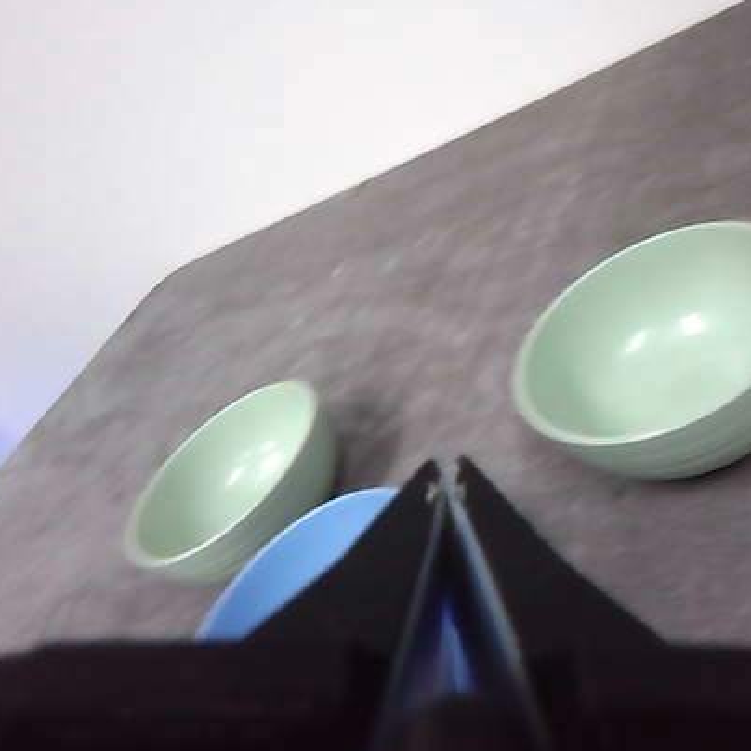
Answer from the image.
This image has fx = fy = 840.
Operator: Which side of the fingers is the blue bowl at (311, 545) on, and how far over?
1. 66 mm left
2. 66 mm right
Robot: 1.
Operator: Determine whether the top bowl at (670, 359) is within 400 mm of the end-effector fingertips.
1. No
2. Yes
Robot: 2.
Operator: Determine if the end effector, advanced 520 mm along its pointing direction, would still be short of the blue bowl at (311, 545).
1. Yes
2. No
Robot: 2.
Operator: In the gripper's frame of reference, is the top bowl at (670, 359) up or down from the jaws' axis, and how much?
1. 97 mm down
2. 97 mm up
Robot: 1.
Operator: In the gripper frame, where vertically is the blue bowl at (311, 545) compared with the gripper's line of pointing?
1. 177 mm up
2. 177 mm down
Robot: 2.
